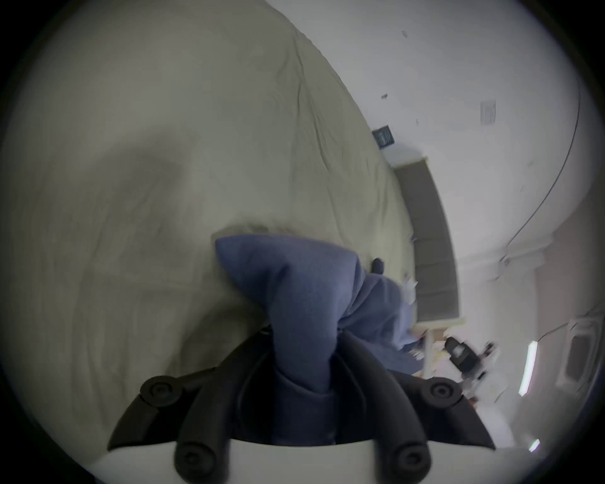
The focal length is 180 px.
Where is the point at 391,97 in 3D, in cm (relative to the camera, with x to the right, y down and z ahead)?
(51.3, -83.7, 72.2)

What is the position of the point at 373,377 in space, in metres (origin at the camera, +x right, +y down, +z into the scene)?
(0.026, 0.049, 0.050)

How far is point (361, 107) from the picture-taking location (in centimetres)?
83.0

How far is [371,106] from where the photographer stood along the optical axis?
81.3 centimetres

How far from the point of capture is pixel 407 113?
0.78 meters

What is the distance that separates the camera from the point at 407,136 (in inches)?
35.84

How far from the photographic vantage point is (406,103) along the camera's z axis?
724 millimetres

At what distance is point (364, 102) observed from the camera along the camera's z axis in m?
0.80

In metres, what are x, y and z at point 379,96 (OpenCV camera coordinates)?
(0.441, -0.840, 0.740)

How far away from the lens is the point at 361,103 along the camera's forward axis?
0.81m

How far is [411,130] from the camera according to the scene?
0.86 m

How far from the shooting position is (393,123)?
2.862 feet
